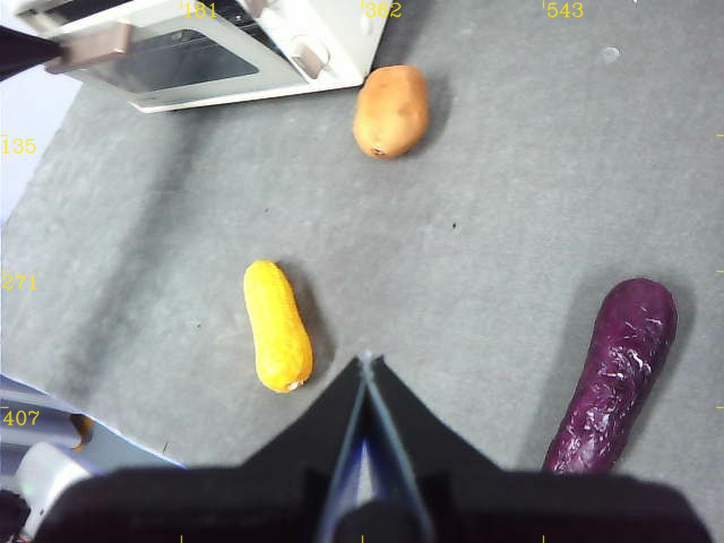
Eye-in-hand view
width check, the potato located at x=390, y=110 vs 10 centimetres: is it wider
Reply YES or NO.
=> NO
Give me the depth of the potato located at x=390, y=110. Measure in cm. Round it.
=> 43 centimetres
